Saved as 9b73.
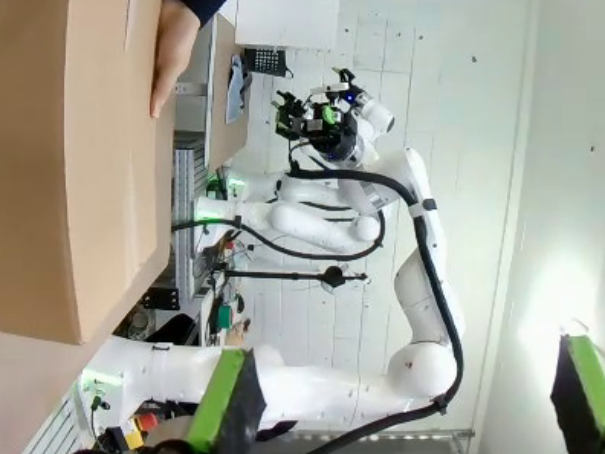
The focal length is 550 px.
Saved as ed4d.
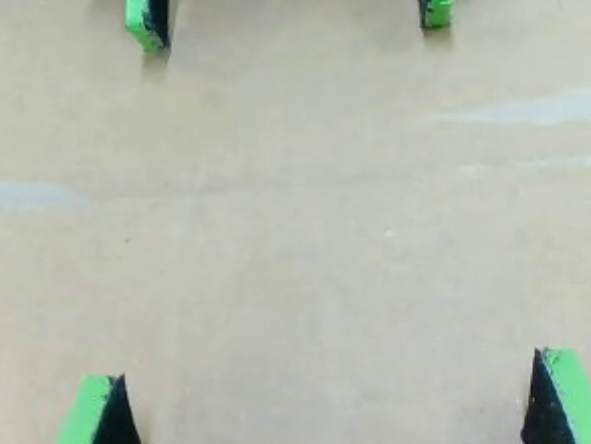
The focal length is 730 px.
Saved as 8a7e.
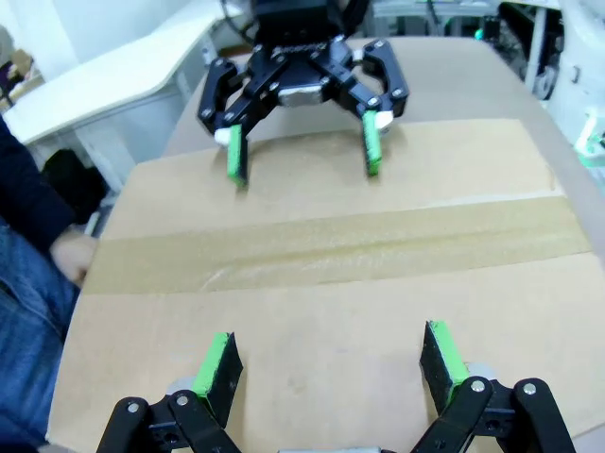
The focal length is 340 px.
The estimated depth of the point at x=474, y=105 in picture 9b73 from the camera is 3.21 m.
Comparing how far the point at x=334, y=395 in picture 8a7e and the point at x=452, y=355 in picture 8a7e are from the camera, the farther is the point at x=334, y=395 in picture 8a7e.
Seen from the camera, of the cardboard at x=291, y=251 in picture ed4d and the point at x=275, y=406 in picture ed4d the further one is the cardboard at x=291, y=251 in picture ed4d.
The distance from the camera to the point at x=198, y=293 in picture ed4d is 0.17 m.
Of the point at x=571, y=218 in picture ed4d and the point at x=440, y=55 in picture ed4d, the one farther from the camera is the point at x=440, y=55 in picture ed4d.
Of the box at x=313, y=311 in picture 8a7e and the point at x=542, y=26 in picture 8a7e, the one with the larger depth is the point at x=542, y=26 in picture 8a7e.
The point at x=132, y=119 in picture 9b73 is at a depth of 0.54 m.
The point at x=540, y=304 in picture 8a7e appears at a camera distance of 0.14 m.
